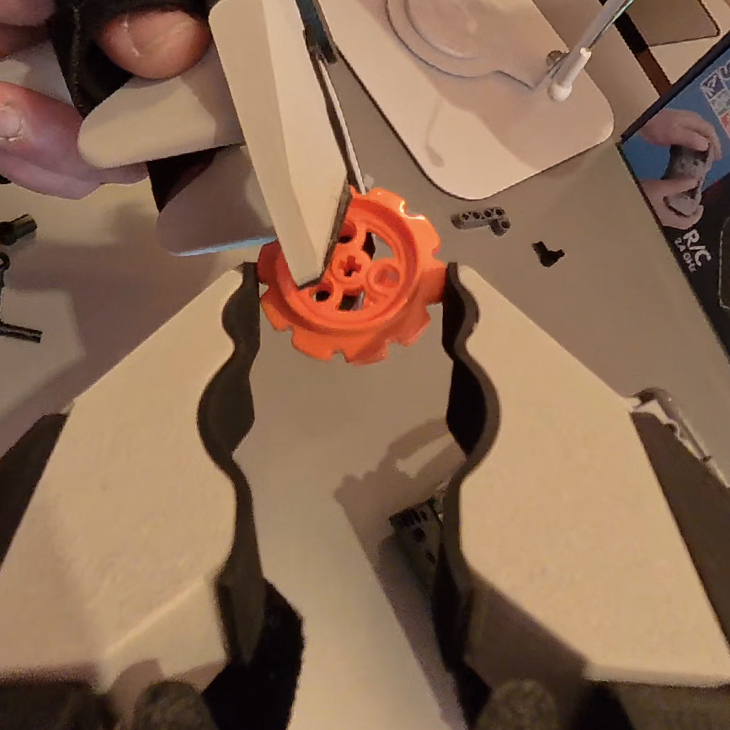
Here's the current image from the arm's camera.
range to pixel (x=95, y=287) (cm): 29
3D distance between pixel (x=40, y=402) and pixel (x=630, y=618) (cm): 25
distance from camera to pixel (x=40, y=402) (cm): 27
